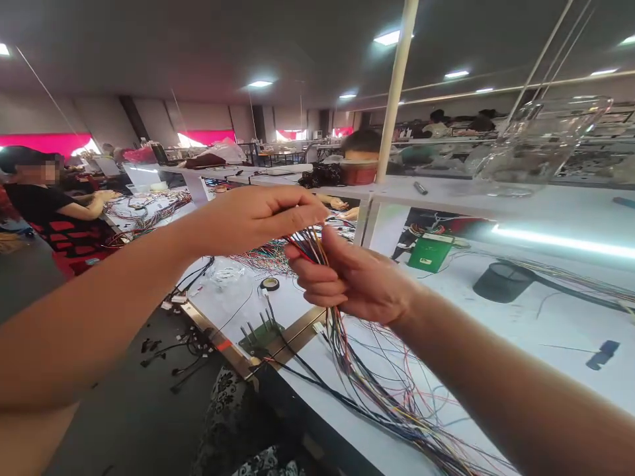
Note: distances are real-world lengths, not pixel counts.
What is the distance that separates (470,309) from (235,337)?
23.47 inches

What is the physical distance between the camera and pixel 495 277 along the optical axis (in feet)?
2.033

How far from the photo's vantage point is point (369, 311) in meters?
0.196

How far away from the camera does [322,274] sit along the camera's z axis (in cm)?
17.9

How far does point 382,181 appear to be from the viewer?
51.3 centimetres

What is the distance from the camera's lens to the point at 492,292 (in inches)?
24.84

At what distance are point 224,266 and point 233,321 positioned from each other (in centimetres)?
22.3

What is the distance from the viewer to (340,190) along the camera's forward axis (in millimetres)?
472

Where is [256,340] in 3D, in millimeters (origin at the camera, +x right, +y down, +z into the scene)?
(-134, 298, 445)

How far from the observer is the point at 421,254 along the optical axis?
0.707 meters

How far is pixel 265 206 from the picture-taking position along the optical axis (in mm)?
149

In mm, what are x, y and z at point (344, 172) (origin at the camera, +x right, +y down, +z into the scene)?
(59, -201, 496)

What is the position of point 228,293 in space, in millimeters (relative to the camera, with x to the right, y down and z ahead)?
(-237, 196, 527)

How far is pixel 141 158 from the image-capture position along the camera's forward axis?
124.2cm
